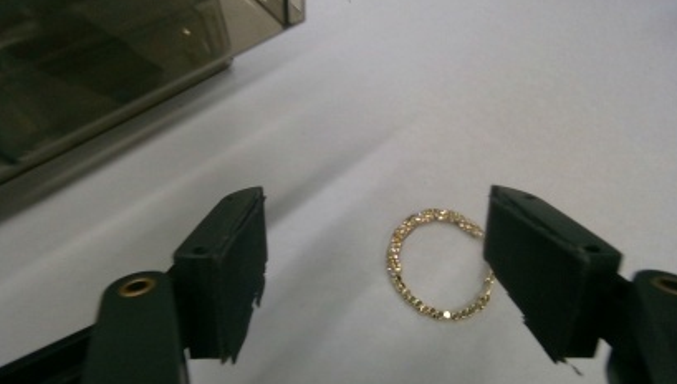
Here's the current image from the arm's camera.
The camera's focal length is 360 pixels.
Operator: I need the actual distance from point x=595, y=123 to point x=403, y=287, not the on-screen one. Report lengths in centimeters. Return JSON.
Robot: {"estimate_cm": 13.6}
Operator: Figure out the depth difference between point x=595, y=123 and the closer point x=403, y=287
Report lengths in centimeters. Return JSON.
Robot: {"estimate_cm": 4.4}
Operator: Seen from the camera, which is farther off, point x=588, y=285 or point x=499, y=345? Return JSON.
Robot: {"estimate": "point x=499, y=345"}
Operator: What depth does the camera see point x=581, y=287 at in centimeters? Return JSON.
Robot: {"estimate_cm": 6.4}
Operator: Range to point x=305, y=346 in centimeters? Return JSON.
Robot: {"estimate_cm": 12.7}
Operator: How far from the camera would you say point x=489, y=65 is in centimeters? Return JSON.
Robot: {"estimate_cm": 19.8}
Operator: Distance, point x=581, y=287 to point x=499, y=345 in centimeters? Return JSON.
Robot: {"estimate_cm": 7.9}
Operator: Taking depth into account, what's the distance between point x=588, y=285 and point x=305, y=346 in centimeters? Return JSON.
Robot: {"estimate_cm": 9.3}
